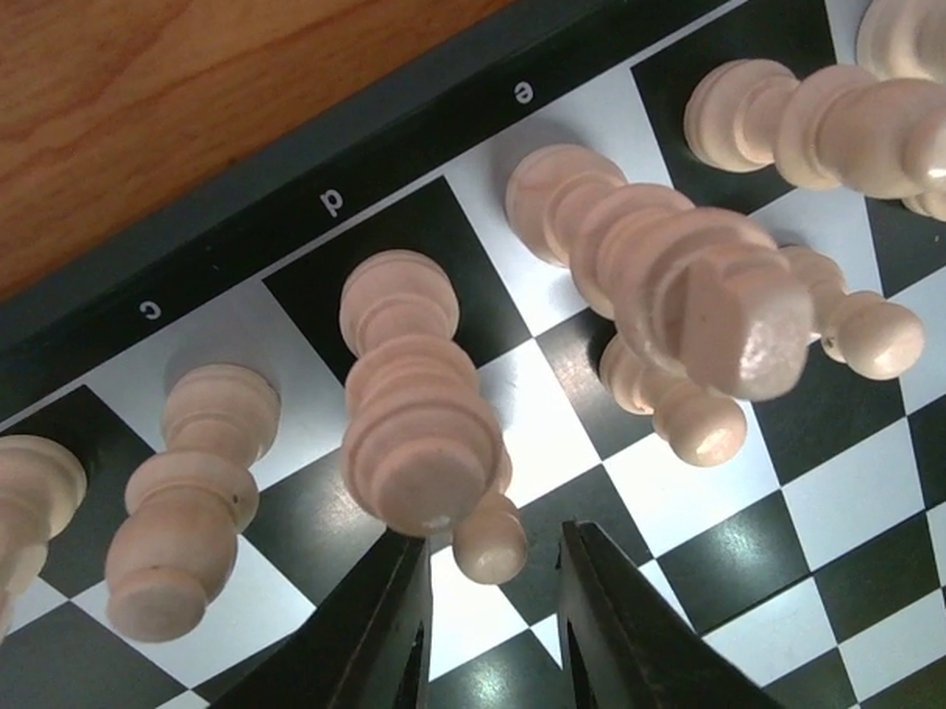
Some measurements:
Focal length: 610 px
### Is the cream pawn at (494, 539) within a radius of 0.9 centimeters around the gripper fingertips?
no

